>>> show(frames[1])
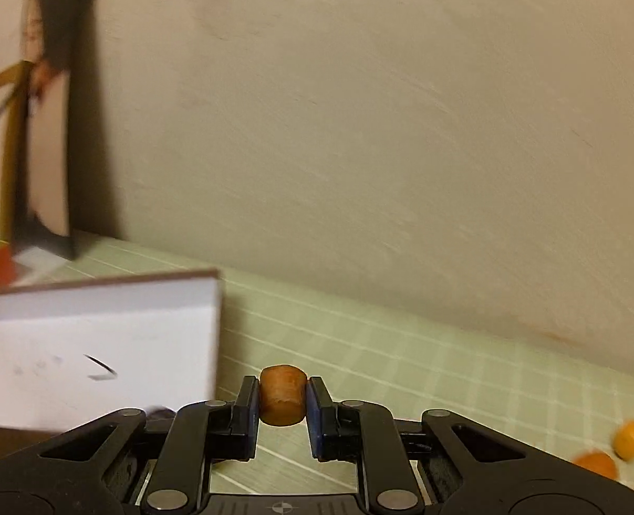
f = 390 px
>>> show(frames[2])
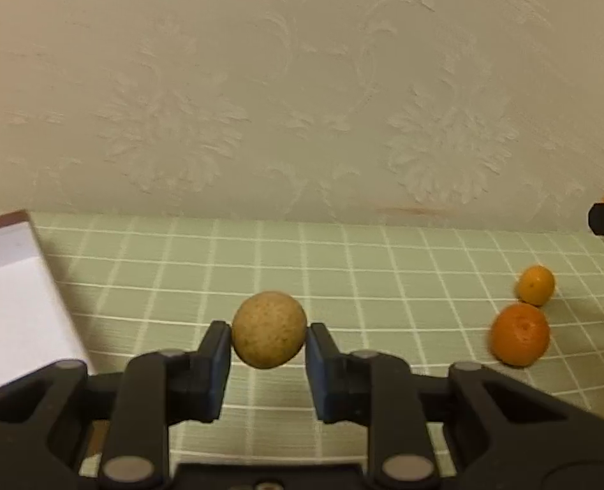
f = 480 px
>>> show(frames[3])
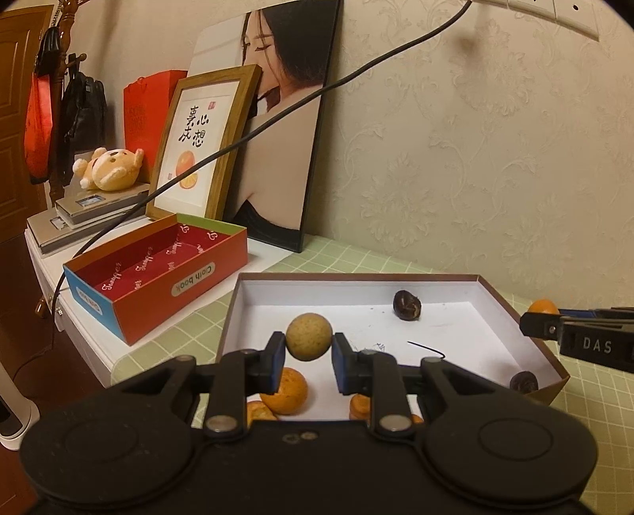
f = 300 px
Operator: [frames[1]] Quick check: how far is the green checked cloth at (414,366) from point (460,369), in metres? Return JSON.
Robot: {"answer_m": 0.042}
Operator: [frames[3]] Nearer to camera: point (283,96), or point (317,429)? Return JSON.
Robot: {"answer": "point (317,429)"}
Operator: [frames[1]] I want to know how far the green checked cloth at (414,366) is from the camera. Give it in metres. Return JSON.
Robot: {"answer_m": 0.331}
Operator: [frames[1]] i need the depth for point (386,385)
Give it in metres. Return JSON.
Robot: {"answer_m": 0.310}
